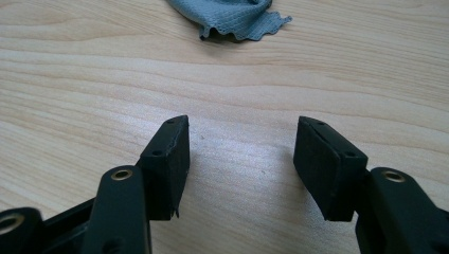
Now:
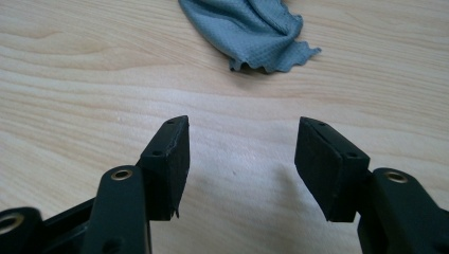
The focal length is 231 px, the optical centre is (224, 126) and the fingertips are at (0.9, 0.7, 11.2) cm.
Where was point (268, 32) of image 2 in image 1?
[239, 2]
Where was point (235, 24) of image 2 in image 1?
out of view
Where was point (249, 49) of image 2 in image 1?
[218, 14]
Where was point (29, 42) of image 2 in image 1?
out of view
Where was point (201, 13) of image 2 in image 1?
out of view
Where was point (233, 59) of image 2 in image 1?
[202, 27]
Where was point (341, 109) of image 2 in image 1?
[311, 75]
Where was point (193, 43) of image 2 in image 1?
[162, 14]
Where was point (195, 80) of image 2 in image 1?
[164, 50]
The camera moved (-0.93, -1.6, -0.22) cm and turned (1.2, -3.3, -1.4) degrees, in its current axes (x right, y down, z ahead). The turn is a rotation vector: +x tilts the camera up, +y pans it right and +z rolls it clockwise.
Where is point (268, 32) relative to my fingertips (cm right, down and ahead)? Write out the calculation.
Same point in image 1: (239, 2)
Lens distortion: small
With the camera's turn undone = (239, 2) rotated by (-1.2, 3.3, 1.4) degrees = (255, 8)
Disparity in y = 8 − 32 = -24 px
Pixels from centre = 8 − 126 = -118 px
Depth = (focal length × move down − pixels from centre × move ahead) ÷ disparity = (231 × (-1.6) − (-118) × (-0.22)) ÷ (-24) = (-369.6 − 25.96) ÷ (-24) = -395.56 ÷ (-24) = 16.5 cm
Right of the camera = (x − centre x) × depth ÷ focal length = (268 − 224) × 16.5 ÷ 231 = 3.1 cm
Down from the camera = (y − centre y) × depth ÷ focal length = (32 − 126) × 16.5 ÷ 231 = -6.7 cm
From the fingertips = (right, down, depth) − fingertips = (3.1, -6.7, 16.5) − (0.9, 0.7, 11.2) = (2.2, -7.4, 5.3) cm
If I closed now, would that point be between the fingertips? no
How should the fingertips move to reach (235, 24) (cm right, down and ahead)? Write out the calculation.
Same point in image 1: out of view, so can't triangulate
Estimated depth ≈ 16.4 cm
Right of the camera = (x − centre x) × depth ÷ focal length = (235 − 224) × 16.4 ÷ 231 = 0.8 cm
Down from the camera = (y − centre y) × depth ÷ focal length = (24 − 126) × 16.4 ÷ 231 = -7.2 cm
From the fingertips = (right, down, depth) − fingertips = (0.8, -7.2, 16.4) − (0.9, 0.7, 11.2) = (-0.1, -7.9, 5.2) cm
If I closed now, would that point be between the fingertips? no
